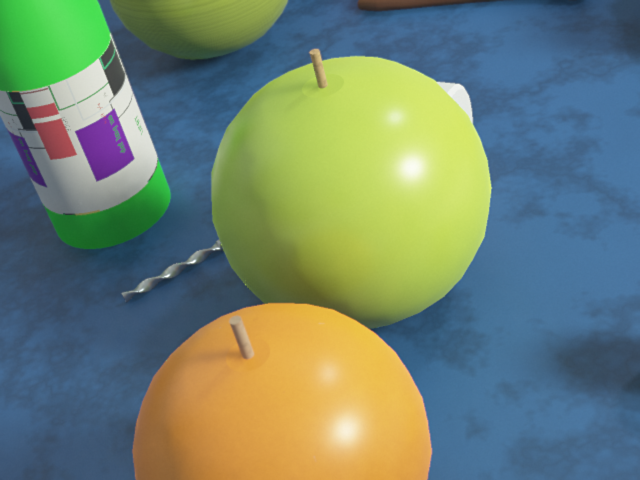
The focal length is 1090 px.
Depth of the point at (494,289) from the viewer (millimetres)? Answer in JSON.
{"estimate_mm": 313}
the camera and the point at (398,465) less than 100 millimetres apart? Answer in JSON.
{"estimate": false}
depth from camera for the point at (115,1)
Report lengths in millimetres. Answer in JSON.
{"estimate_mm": 428}
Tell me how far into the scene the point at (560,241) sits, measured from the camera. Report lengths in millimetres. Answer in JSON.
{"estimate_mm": 323}
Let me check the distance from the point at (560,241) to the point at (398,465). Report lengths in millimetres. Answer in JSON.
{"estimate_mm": 123}
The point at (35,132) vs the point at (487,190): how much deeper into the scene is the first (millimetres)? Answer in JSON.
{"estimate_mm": 49}
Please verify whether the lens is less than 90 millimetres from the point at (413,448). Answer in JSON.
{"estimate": false}
